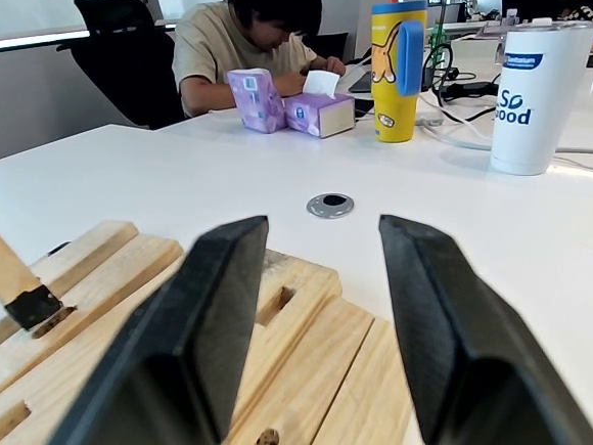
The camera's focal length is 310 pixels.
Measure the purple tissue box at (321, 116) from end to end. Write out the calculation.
True size ≈ 14.5 cm
Edge pixels: (285, 116), (354, 116)
Size in pixels = 354 - 285 = 69 px
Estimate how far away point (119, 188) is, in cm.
48.0
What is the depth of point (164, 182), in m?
0.486
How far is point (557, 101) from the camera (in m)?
0.344
